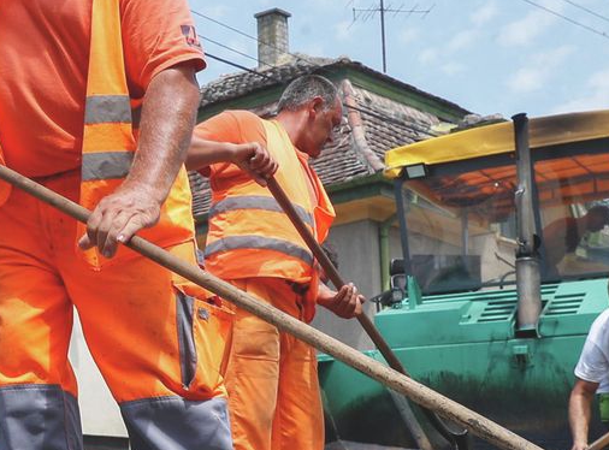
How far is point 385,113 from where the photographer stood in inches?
932

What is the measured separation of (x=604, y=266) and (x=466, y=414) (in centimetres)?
456

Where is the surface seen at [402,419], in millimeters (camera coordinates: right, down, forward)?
(499, 989, 8013)

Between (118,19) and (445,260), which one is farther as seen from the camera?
(445,260)

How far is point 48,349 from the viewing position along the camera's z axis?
3.72 meters

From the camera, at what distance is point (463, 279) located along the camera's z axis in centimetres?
867

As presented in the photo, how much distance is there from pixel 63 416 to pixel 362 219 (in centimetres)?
1711

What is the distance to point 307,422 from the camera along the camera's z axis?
5937 mm

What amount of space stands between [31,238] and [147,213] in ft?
1.31

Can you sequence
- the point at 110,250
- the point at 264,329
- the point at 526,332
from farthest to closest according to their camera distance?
the point at 526,332
the point at 264,329
the point at 110,250

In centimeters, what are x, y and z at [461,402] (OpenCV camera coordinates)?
(80, 91, 803)

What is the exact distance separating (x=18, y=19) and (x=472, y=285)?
5.16 m

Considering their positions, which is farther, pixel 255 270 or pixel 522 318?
pixel 522 318

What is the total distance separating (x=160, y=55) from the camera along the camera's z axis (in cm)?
374

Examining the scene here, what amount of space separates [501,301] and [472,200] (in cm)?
76

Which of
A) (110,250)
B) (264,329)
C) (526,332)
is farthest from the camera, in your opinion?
(526,332)

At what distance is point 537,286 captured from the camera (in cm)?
794

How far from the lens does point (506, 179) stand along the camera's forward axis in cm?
851

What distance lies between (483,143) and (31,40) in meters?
5.01

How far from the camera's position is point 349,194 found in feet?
66.4

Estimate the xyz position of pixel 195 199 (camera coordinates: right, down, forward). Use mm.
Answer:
(-1456, -346, 20919)

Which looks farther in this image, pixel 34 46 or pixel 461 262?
pixel 461 262

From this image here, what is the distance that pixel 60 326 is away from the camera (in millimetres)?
3774
